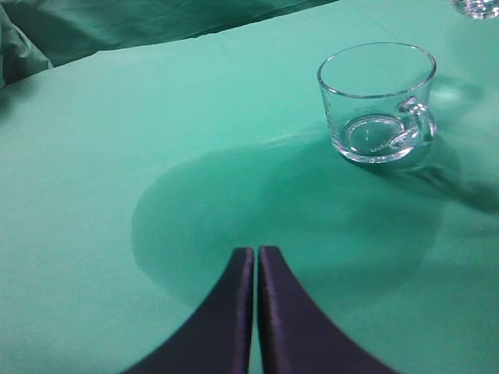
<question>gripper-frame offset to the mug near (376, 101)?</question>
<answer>0.091 meters to the right, 0.023 meters up, 0.191 meters forward.</answer>
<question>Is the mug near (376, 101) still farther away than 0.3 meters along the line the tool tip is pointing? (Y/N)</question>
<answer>N.</answer>
